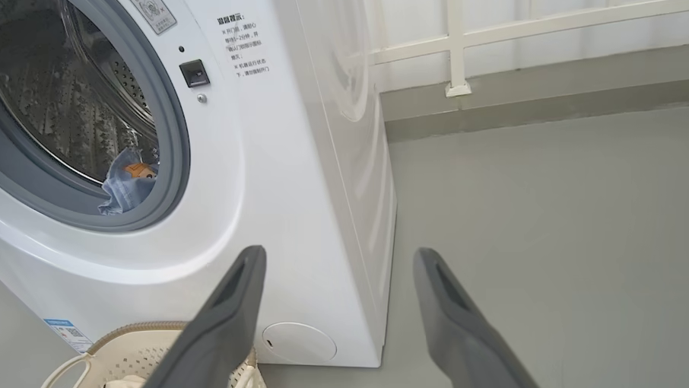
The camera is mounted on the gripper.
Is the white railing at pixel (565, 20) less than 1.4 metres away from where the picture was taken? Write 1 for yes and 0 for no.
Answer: 1
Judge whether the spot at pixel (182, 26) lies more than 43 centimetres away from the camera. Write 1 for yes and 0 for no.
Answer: 0
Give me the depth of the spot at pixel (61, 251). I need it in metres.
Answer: 0.503 metres.
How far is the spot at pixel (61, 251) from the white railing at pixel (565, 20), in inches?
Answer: About 47.4 inches, straight-line.
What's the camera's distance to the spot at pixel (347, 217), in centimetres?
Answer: Its depth is about 41.3 centimetres.
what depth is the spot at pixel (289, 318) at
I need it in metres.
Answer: Somewhere near 0.485 metres.
